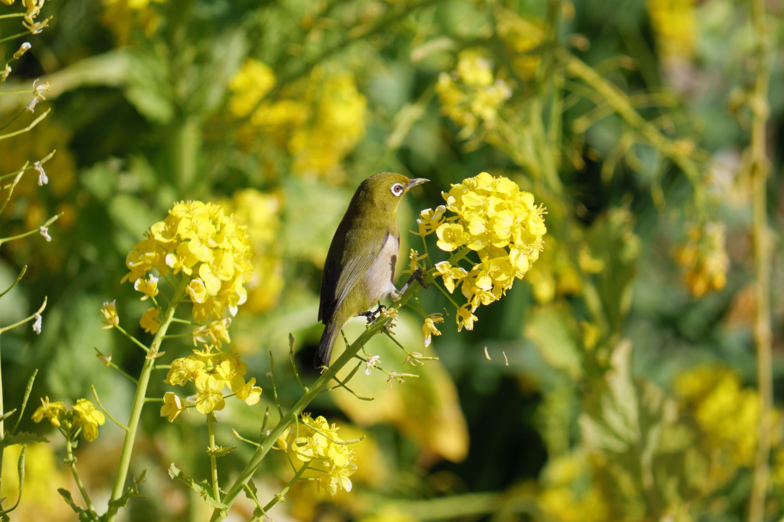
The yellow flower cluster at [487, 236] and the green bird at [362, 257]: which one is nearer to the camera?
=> yellow flower cluster
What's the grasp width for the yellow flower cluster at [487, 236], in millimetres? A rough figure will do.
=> 71
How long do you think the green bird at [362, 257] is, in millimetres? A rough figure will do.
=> 117
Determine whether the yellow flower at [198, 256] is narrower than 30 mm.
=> no
